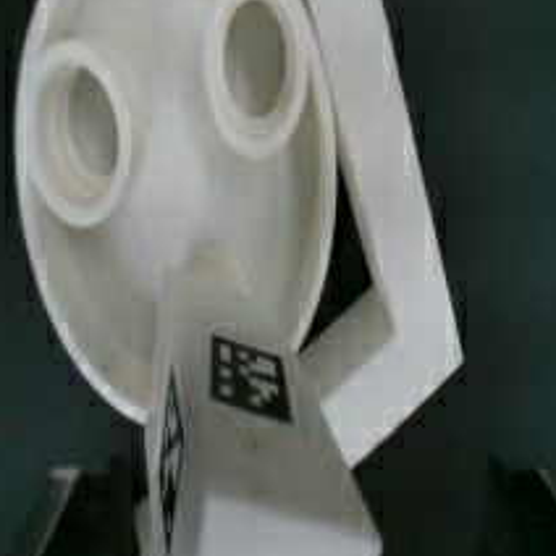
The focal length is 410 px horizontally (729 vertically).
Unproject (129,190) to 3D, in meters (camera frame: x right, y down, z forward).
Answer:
(-0.054, -0.018, 0.153)

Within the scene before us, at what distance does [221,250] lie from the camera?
0.160 meters

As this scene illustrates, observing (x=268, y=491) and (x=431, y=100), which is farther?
(x=431, y=100)

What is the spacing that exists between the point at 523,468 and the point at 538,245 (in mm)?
64

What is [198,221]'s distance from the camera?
0.158m

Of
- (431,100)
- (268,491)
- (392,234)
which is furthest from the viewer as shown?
(431,100)

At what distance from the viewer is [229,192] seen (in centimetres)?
15.7

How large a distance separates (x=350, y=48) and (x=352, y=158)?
0.065 feet

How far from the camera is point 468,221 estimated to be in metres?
0.175

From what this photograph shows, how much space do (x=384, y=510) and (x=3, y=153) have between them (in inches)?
7.13

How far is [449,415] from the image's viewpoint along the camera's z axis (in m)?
0.192

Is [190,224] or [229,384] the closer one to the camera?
[229,384]

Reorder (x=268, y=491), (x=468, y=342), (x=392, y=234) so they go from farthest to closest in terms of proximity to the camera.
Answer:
1. (x=468, y=342)
2. (x=392, y=234)
3. (x=268, y=491)

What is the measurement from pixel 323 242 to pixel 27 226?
9.5 centimetres

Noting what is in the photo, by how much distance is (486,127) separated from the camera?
168 millimetres

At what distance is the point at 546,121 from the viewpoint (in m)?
0.170

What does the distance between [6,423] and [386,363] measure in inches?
6.09

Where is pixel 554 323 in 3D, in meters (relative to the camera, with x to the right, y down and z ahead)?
(0.126, 0.012, 0.188)

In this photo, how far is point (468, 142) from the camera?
168mm

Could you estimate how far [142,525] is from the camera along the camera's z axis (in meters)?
0.175

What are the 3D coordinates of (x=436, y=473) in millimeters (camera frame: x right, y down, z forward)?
(75, 52, 197)

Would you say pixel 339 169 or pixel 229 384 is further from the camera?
pixel 339 169

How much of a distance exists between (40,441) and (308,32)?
145 mm
